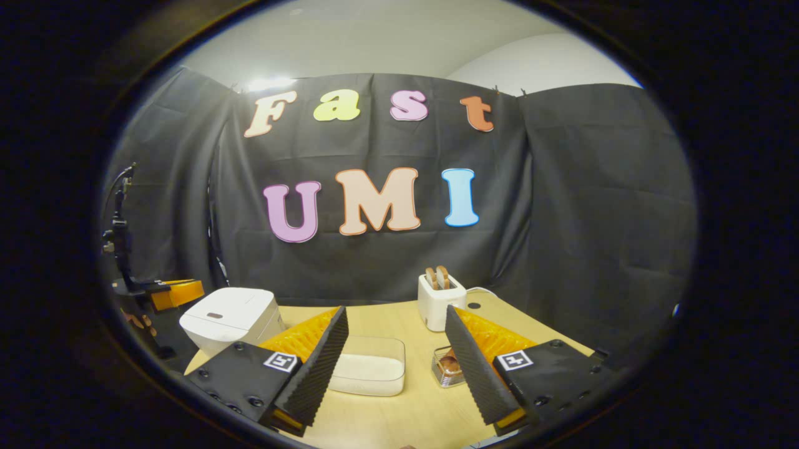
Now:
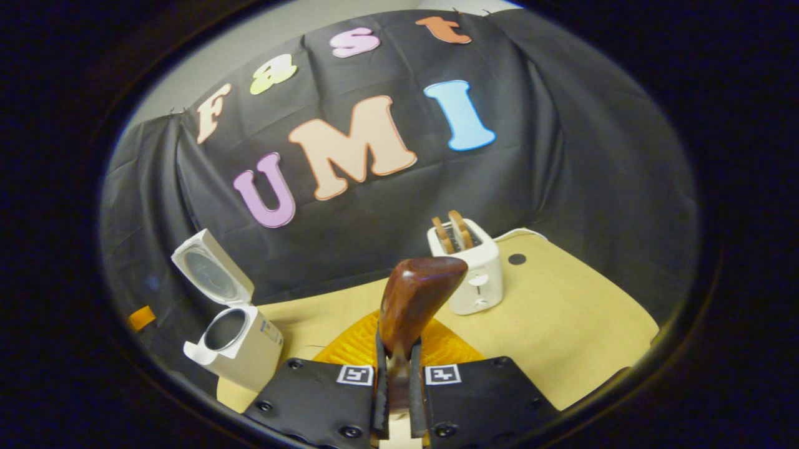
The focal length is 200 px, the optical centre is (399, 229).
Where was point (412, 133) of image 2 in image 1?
[423, 204]
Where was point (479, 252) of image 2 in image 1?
[453, 293]
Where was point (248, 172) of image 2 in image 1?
[284, 187]
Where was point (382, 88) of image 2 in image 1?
[414, 161]
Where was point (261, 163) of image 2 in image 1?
[301, 185]
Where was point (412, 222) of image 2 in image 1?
[401, 270]
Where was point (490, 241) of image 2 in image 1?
[462, 287]
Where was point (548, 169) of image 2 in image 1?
[510, 248]
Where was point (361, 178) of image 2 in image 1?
[377, 227]
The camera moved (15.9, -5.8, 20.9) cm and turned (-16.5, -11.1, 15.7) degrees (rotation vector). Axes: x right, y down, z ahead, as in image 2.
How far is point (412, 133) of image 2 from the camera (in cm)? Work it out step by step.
Match in image 1: (423, 204)
Lens distortion: too large to triangulate
Depth by eye ≈ 58.5 cm
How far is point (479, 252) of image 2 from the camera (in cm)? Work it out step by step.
Match in image 1: (453, 293)
Lens distortion: too large to triangulate
Depth by eye ≈ 36.2 cm
